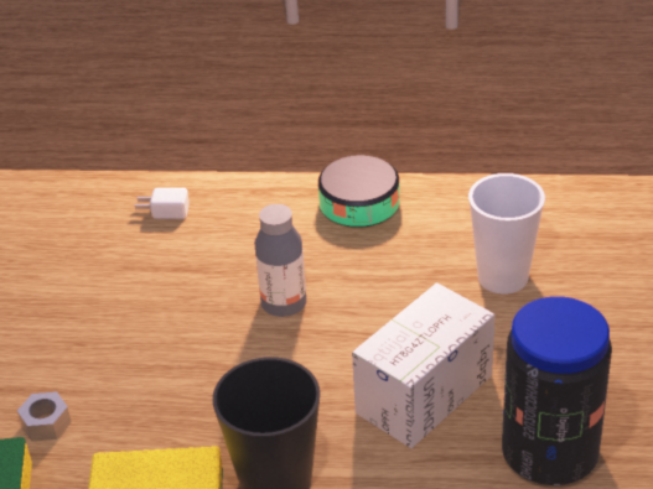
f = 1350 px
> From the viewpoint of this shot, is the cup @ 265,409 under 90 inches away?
yes
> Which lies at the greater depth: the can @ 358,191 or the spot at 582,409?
the can @ 358,191
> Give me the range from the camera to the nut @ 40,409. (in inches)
47.4 inches
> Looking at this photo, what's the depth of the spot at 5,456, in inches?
44.5 inches
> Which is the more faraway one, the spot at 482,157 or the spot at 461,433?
the spot at 482,157
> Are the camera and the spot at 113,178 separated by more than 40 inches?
yes
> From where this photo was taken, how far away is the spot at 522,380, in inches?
41.6 inches
